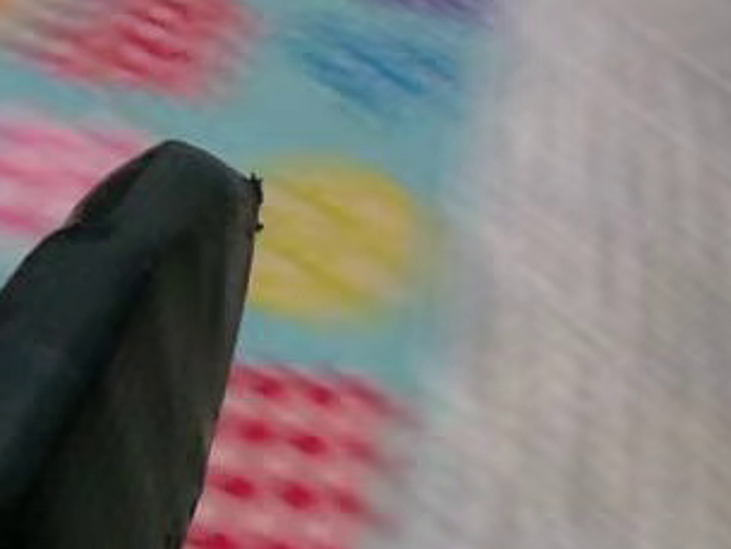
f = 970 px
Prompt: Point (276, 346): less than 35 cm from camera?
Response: No.

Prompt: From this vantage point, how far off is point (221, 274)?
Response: About 9.3 cm from the camera.

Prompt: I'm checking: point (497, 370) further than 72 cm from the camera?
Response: No.

